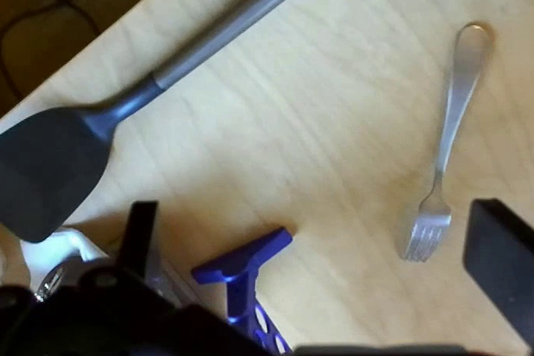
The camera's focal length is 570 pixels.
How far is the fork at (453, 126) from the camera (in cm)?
48.4
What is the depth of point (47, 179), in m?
0.473
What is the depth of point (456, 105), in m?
0.451
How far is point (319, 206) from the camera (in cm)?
50.0
